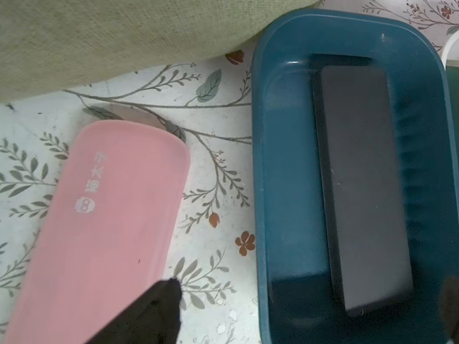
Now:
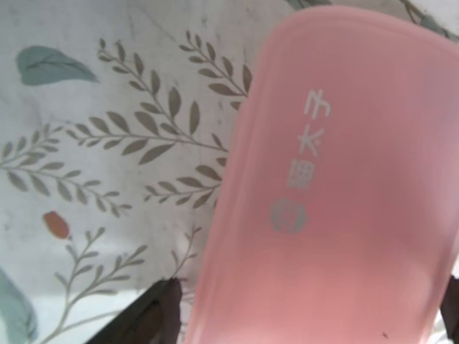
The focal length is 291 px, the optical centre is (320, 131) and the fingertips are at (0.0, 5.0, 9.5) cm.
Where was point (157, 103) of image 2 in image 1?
[24, 165]
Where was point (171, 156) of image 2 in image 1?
[29, 191]
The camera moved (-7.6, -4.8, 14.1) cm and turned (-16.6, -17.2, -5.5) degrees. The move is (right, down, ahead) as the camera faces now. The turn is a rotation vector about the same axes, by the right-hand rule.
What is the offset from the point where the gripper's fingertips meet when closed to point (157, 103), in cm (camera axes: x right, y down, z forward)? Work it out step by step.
Same point in image 1: (24, 165)
Lens distortion: small, but non-square pixels can throw off triangulation
Depth by eye ≈ 8.9 cm
Right of the camera = (x − centre x) × depth / focal length = (157 − 320) × 8.9 / 291 = -5.0 cm
Down from the camera = (y − centre y) × depth / focal length = (103 − 131) × 8.9 / 291 = -0.9 cm
Offset = (right, down, depth) − fingertips = (-5.0, -0.9, 8.9) − (0.0, 5.0, 9.5) = (-5.0, -5.9, -0.6) cm
Would the fingertips close on that exact spot? no
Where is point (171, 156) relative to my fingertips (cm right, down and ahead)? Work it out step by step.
Same point in image 1: (29, 191)
Lens distortion: small
Corrected for the turn = (29, 191) rotated by (16.6, 17.2, 5.5) degrees = (167, 83)
Shift in y = 83 − 156 = -73 px
Pixels from centre = 83 − 131 = -48 px
Depth = (focal length × move down − pixels from centre × move ahead) / shift = (291 × (-4.8) − (-48) × 14.1) / (-73) = (-1396.8 − (-676.8)) / (-73) = -720 / (-73) = 9.9 cm
Right of the camera = (x − centre x) × depth / focal length = (171 − 320) × 9.9 / 291 = -5.1 cm
Down from the camera = (y − centre y) × depth / focal length = (156 − 131) × 9.9 / 291 = 0.9 cm
Offset = (right, down, depth) − fingertips = (-5.1, 0.9, 9.9) − (0.0, 5.0, 9.5) = (-5.1, -4.1, 0.4) cm
Would the fingertips close on that exact spot? no
